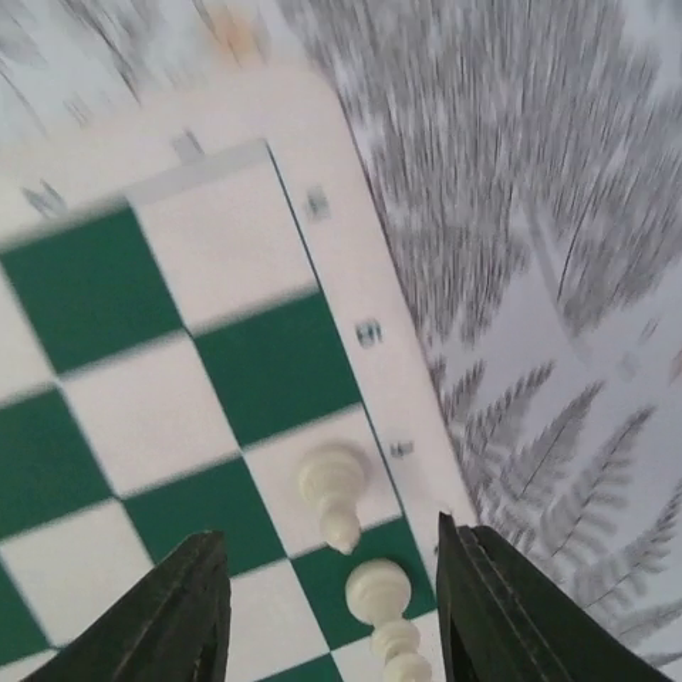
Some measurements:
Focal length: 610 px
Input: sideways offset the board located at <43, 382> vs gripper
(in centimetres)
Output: 8.0 centimetres left
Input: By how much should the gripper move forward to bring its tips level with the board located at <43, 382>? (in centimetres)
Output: 6.7 centimetres
